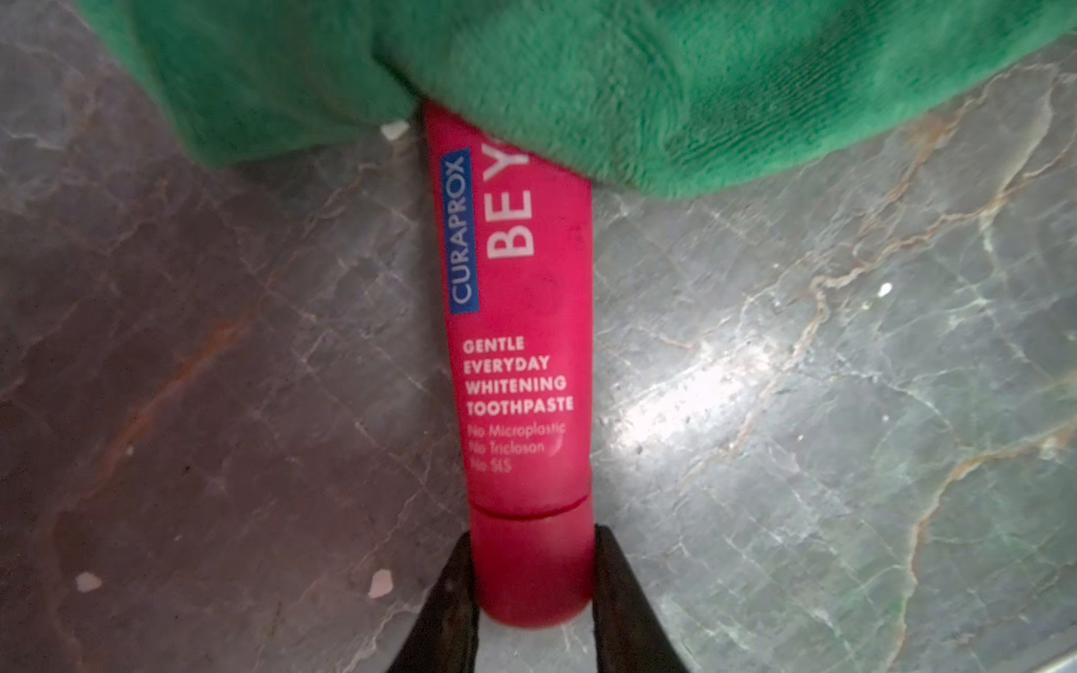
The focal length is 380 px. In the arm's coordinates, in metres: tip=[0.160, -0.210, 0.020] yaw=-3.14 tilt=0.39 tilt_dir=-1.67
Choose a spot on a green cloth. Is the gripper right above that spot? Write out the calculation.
Green cloth: pixel (675, 96)
Going straight down, the gripper lands at: (534, 521)
Gap right in the picture ≈ 0.031 m
Gap up in the picture ≈ 0.100 m
Picture right, in the arm's axes = (cos(yaw), sin(yaw)) = (cos(-3.14), sin(-3.14)) = (-1.000, -0.002)
Picture up, in the arm's axes = (-sin(yaw), cos(yaw)) = (0.002, -1.000)
Move = gap right × picture right + gap up × picture up = 0.031 × (-1.000, -0.002) + 0.100 × (0.002, -1.000) = (-0.031, -0.100) m
New position = tip + move = (0.160, -0.210) + (-0.031, -0.100) = (0.129, -0.310) m
Distance to move = √((-0.031)² + (-0.100)²) = 0.105 m
Lined up (within 0.02 m)? 0.105 ≥ 0.02, so no
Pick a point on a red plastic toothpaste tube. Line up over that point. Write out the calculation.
Red plastic toothpaste tube: pixel (510, 202)
Going straight down, the gripper lands at: (534, 521)
Gap right in the picture ≈ -0.005 m
Gap up in the picture ≈ 0.077 m
Picture right, in the arm's axes = (cos(yaw), sin(yaw)) = (cos(-3.14), sin(-3.14)) = (-1.000, -0.002)
Picture up, in the arm's axes = (-sin(yaw), cos(yaw)) = (0.002, -1.000)
Move = gap right × picture right + gap up × picture up = -0.005 × (-1.000, -0.002) + 0.077 × (0.002, -1.000) = (0.005, -0.077) m
New position = tip + move = (0.160, -0.210) + (0.005, -0.077) = (0.165, -0.287) m
Distance to move = √(0.005² + (-0.077)²) = 0.077 m
Lined up to begin with (within 0.02 m)? 0.077 ≥ 0.02, so no
